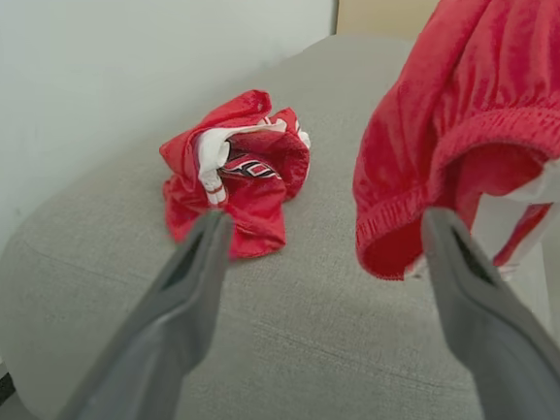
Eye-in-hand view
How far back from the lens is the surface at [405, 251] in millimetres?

243

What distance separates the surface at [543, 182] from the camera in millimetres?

168

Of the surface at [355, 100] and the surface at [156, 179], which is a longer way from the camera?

surface at [355, 100]

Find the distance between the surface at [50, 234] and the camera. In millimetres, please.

495

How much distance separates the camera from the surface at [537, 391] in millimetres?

62

